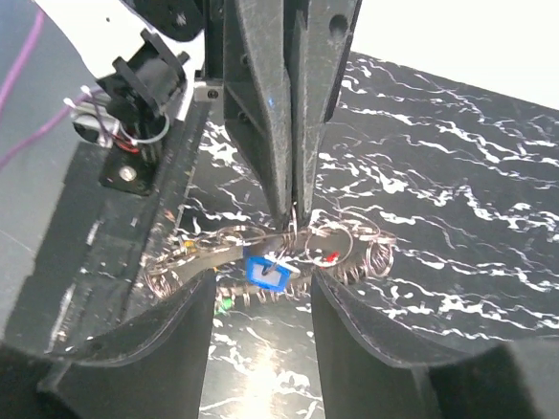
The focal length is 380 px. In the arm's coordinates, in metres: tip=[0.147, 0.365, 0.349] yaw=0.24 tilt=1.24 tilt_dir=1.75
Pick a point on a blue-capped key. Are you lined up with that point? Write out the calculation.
Blue-capped key: at (276, 279)
Where the gripper would land, going straight down: (257, 285)
Gap right in the image ≈ 0.008 m
Gap up in the image ≈ 0.003 m
Image right, in the arm's axes = (cos(yaw), sin(yaw)) = (cos(0.24), sin(0.24)) = (0.971, 0.238)
Image up, in the arm's axes = (-sin(yaw), cos(yaw)) = (-0.238, 0.971)
Move = gap right × image right + gap up × image up = 0.008 × (0.971, 0.238) + 0.003 × (-0.238, 0.971) = (0.007, 0.005) m
Target = tip + move = (0.147, 0.365) + (0.007, 0.005) = (0.154, 0.370) m
Distance to move = √(0.007² + 0.005²) = 0.009 m
Lined up (within 0.02 m)? 0.009 < 0.02, so yes
